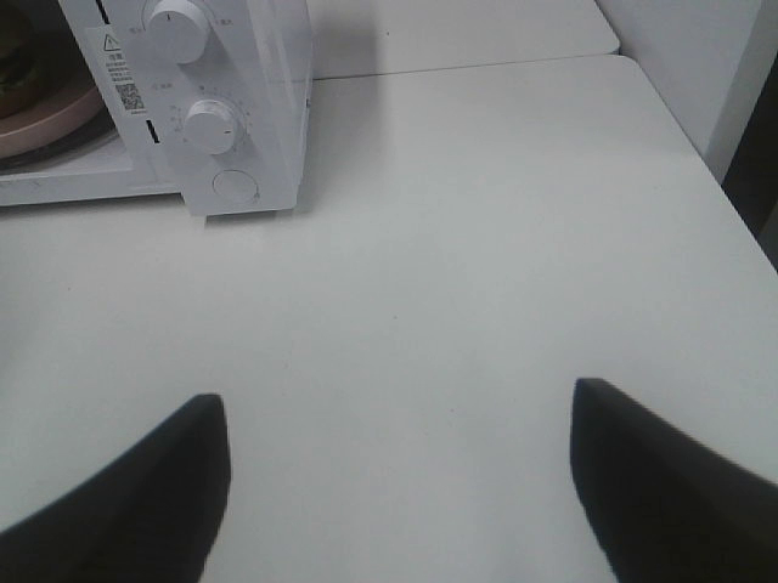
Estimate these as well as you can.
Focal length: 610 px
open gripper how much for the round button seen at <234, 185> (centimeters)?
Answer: 3.4
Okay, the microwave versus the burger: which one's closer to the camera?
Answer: microwave
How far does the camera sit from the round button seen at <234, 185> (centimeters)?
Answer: 49.9
